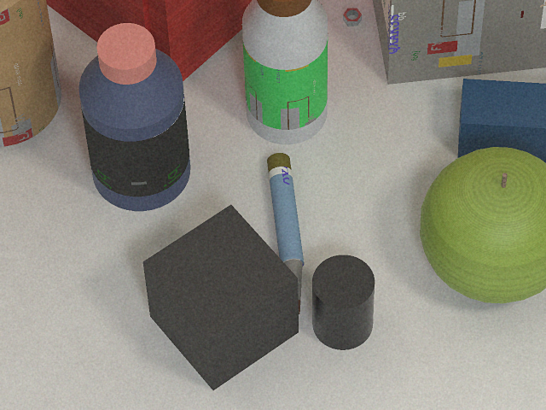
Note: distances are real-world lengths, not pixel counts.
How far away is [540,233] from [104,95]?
23.7 cm

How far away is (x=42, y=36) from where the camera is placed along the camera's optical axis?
1158mm

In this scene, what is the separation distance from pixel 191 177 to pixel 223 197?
0.023 metres

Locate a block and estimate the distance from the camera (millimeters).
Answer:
(222,296), 1094 millimeters

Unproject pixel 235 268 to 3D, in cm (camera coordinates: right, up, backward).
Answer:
(-2.0, -3.3, -110.3)

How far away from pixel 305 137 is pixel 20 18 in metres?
0.183

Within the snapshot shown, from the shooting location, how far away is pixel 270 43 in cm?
113.9

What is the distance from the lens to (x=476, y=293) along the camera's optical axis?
111.9 cm

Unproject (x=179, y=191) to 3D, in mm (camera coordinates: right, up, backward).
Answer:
(-52, 7, -1193)

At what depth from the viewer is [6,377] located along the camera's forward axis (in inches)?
44.70

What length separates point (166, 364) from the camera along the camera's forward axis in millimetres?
1138

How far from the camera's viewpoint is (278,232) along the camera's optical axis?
1.169 m

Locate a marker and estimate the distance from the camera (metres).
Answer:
(286, 215), 1.171 metres

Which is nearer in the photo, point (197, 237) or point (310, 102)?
point (197, 237)

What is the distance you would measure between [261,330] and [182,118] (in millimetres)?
124

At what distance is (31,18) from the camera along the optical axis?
3.726 ft

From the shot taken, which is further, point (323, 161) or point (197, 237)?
point (323, 161)

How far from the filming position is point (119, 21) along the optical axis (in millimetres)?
1212
